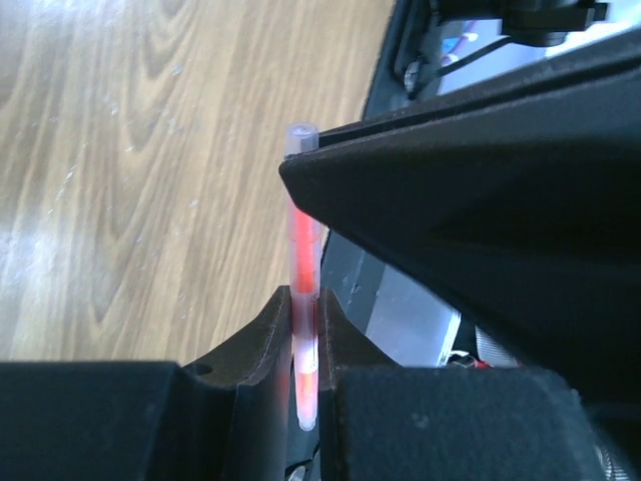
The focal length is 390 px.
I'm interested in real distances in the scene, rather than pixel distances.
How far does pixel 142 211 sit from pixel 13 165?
5.9 cm

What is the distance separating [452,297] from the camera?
0.297 ft

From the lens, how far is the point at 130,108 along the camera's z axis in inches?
7.29

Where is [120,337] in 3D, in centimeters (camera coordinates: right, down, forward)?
(-11.2, 5.1, 21.5)

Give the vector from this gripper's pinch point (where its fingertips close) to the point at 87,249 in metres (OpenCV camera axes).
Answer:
(-0.107, -0.017, 0.038)

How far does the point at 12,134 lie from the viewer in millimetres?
152

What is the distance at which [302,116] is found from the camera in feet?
0.926

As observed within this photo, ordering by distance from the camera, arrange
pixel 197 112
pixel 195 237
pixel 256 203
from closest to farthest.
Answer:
pixel 197 112 → pixel 195 237 → pixel 256 203

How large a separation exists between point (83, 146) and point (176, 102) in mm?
52

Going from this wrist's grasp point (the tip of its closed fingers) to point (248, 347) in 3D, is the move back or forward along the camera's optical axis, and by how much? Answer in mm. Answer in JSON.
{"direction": "back", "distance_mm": 62}

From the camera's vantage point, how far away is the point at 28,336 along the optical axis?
0.581 ft

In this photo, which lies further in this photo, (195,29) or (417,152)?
(195,29)

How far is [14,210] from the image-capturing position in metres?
0.160

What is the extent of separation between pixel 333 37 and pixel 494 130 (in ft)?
0.845

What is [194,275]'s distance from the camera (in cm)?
24.4

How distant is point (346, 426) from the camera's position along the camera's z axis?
1.20 inches

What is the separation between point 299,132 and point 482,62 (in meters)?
0.515

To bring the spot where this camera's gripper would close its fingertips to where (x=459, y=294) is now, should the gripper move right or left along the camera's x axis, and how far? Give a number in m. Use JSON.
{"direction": "right", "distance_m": 0.037}

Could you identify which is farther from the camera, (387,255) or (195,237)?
(195,237)

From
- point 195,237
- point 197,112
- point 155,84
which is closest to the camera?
point 155,84

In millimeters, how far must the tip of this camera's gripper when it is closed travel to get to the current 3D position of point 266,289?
160

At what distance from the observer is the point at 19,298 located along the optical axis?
0.557ft

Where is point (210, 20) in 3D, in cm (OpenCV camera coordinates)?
(-5.9, -11.8, 20.5)

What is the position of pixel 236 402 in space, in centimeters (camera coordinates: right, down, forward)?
(-1.0, 1.8, 4.5)

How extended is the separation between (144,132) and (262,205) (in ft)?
0.323

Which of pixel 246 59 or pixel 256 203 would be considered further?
pixel 256 203
